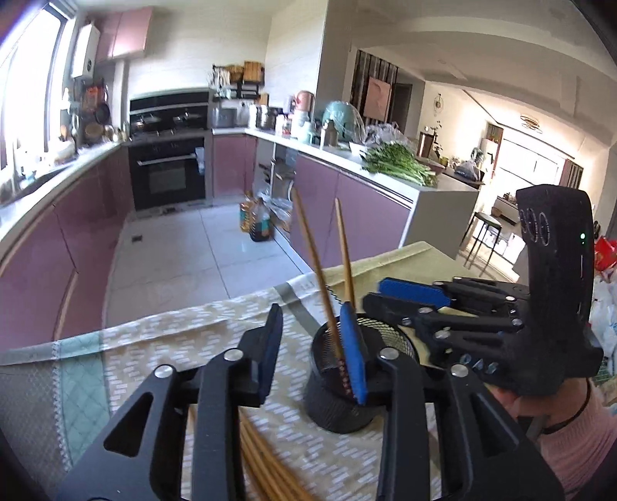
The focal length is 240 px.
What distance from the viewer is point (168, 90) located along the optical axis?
5.447 ft

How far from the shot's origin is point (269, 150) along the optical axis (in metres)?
1.672

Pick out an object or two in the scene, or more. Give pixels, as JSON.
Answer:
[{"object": "black mesh cup", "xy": [331, 403]}]

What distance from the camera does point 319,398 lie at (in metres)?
0.159

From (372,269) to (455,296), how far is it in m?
0.255

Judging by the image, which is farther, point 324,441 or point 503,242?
point 503,242

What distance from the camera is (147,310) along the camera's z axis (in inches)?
42.41

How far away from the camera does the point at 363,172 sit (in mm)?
854

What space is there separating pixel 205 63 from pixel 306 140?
1.758 m

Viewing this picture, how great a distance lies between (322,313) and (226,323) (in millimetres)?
129

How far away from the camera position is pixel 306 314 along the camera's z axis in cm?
31.5

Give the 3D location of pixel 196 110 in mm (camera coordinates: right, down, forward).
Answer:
(-1157, -1412, 1899)

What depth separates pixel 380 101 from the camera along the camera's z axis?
305.9cm

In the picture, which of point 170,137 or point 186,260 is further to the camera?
point 170,137

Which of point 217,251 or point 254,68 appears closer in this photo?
point 217,251

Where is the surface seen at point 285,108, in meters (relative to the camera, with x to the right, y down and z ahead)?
(-0.209, -1.161, 1.698)

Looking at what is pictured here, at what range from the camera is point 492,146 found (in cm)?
458.2

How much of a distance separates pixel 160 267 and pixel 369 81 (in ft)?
11.580
